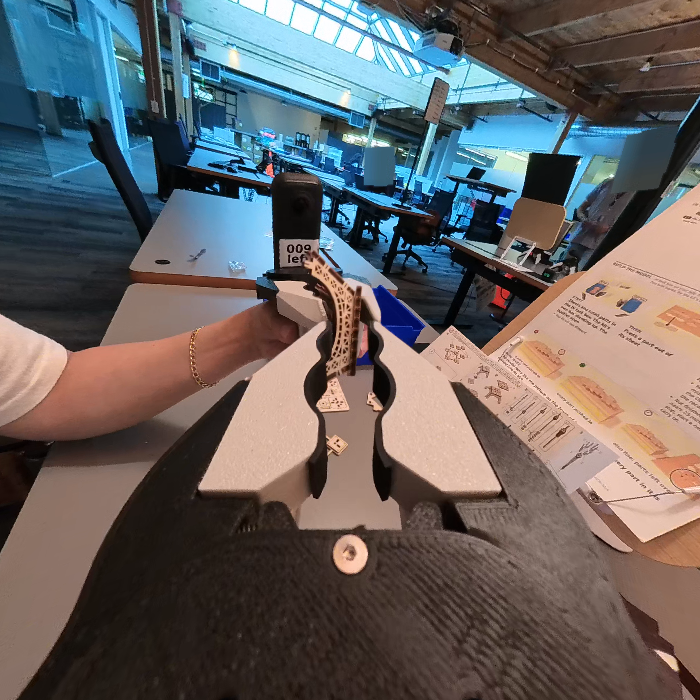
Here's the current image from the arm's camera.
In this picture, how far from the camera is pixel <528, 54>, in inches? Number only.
195.1
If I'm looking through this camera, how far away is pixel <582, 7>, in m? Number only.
3.693
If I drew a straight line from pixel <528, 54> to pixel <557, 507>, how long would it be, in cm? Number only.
761.5
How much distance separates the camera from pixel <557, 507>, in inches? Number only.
2.4
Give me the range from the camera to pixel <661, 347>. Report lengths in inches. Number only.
13.7
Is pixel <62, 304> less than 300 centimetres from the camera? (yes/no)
yes
